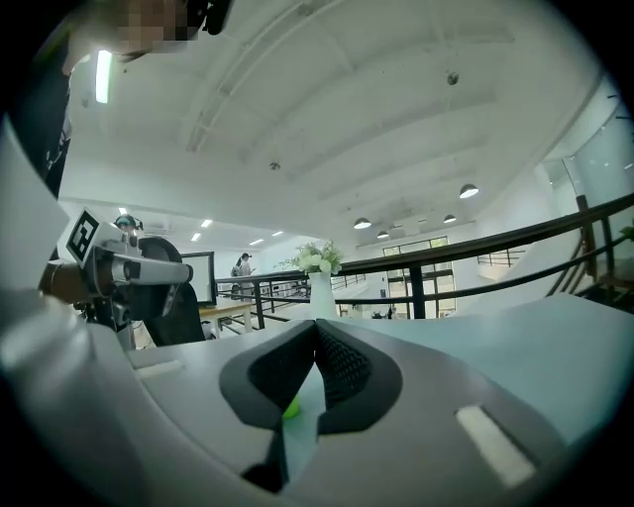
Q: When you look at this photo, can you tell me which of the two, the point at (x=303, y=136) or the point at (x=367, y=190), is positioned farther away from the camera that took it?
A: the point at (x=367, y=190)
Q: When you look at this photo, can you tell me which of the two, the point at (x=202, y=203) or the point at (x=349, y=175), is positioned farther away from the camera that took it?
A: the point at (x=349, y=175)
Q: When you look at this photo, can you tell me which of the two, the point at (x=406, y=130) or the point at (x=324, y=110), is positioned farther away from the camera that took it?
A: the point at (x=406, y=130)
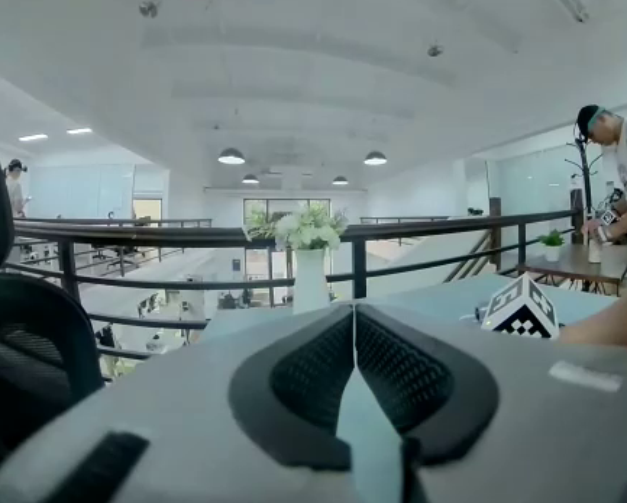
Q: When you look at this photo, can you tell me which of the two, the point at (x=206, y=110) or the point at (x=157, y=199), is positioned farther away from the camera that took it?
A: the point at (x=157, y=199)
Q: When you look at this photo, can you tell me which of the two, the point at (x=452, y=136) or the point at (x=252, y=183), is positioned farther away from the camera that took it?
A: the point at (x=252, y=183)
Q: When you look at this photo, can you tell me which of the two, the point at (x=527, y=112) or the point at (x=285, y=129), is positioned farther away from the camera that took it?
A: the point at (x=285, y=129)
